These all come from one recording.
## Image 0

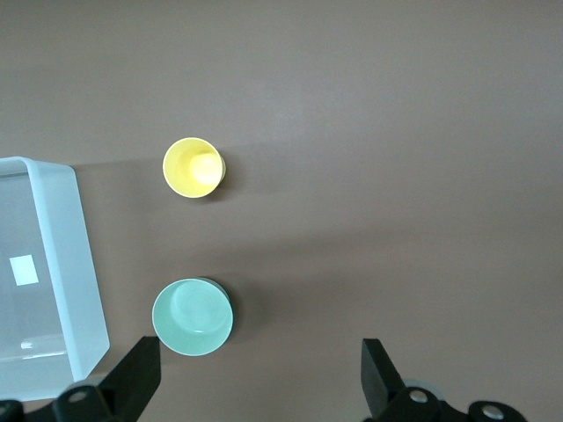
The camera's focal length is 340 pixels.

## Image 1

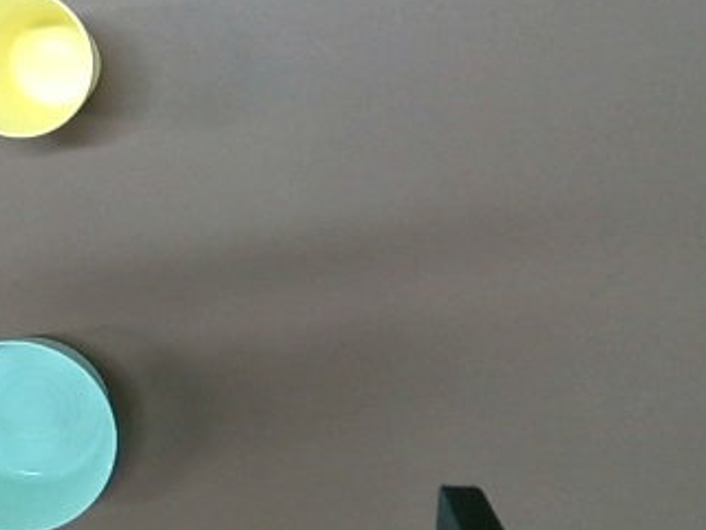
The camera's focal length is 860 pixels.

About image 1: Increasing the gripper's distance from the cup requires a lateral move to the right.
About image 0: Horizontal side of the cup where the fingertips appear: right
